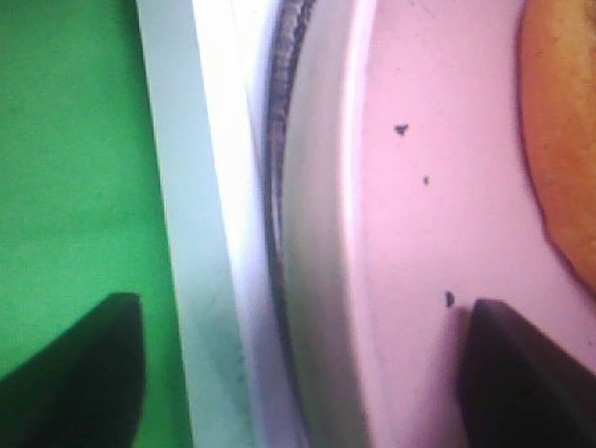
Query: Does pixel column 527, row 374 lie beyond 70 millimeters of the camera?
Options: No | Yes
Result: Yes
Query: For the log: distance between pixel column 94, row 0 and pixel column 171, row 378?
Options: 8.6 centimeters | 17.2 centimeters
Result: 8.6 centimeters
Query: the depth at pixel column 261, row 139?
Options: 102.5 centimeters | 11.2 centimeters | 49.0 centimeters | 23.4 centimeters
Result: 11.2 centimeters
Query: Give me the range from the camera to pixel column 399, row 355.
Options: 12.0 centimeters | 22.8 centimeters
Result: 12.0 centimeters
